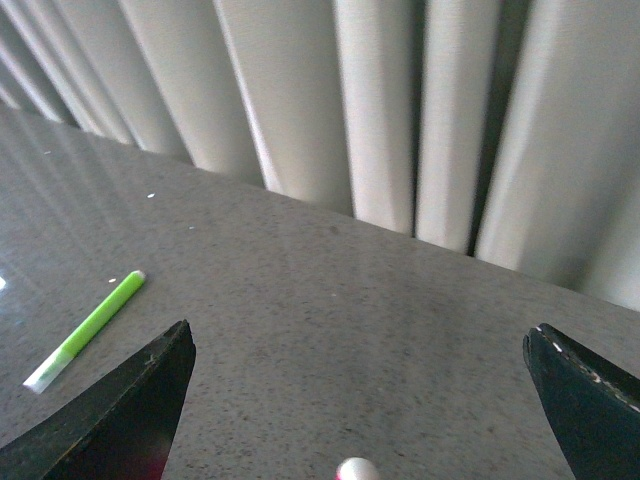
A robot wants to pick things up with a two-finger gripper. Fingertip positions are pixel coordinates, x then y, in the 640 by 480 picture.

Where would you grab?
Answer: [[95, 298], [110, 348]]

